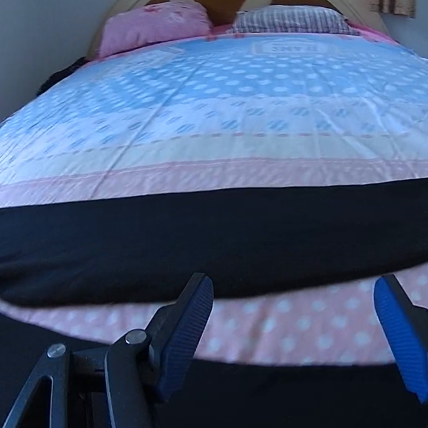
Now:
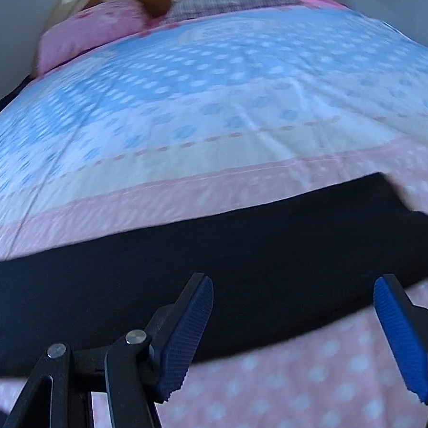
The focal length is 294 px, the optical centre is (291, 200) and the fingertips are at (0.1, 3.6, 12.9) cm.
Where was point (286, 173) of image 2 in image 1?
[372, 167]
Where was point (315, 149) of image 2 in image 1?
[392, 155]
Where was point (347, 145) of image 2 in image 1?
[416, 155]
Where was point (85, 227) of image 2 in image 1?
[189, 183]
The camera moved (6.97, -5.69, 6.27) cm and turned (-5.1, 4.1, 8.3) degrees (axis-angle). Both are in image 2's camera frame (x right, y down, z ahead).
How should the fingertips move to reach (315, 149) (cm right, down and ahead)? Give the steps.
Same point in image 1: (392, 155)
Lens distortion: too large to triangulate
Estimated depth ≈ 30.5 cm
Right of the camera = (x - centre x) * depth / focal length = (315 - 291) * 30.5 / 294 = 2.5 cm
Down from the camera = (y - centre y) * depth / focal length = (149 - 200) * 30.5 / 294 = -5.3 cm
From the fingertips = (right, down, depth) - fingertips = (2.5, -5.3, 30.5) - (0.1, 3.6, 12.9) = (2.4, -8.9, 17.6) cm
Would closing now pinch that exact spot? no
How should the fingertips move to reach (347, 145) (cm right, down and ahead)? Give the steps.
Same point in image 1: (416, 155)
Lens distortion: too large to triangulate
Estimated depth ≈ 30.6 cm
Right of the camera ≈ 6.0 cm
Down from the camera ≈ -5.9 cm
From the fingertips = (right, down, depth) - fingertips = (6.0, -5.9, 30.6) - (0.1, 3.6, 12.9) = (5.9, -9.5, 17.7) cm
Would closing now pinch that exact spot? no
